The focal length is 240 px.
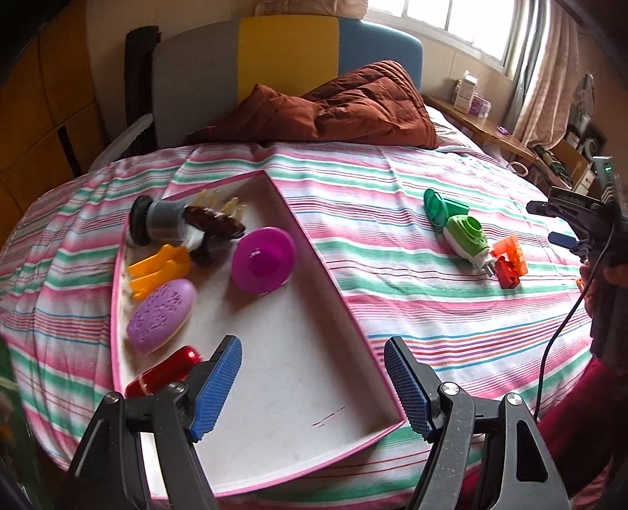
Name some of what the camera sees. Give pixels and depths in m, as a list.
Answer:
- pink-rimmed tray (301, 327): 0.190 m
- purple soap case (162, 316): 0.159 m

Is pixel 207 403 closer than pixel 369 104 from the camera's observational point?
Yes

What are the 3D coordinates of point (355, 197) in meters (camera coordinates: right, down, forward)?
(0.058, -0.102, 0.305)

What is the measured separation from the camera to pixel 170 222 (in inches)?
8.22

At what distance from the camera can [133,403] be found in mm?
62

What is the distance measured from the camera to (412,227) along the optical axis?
276 millimetres

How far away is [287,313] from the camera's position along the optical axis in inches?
7.75

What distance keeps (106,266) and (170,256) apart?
12.8 centimetres

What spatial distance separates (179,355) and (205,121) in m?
0.944

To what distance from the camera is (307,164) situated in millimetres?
341

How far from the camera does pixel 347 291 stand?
0.213m

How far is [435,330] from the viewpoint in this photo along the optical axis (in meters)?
0.196

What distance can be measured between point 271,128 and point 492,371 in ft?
1.506

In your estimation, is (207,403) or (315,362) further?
(315,362)

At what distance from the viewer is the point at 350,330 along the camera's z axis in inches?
6.85

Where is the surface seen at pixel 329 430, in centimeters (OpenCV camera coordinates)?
(1.3, 11.0, 14.4)

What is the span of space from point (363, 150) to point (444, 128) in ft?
1.210

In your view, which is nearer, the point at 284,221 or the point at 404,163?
the point at 284,221
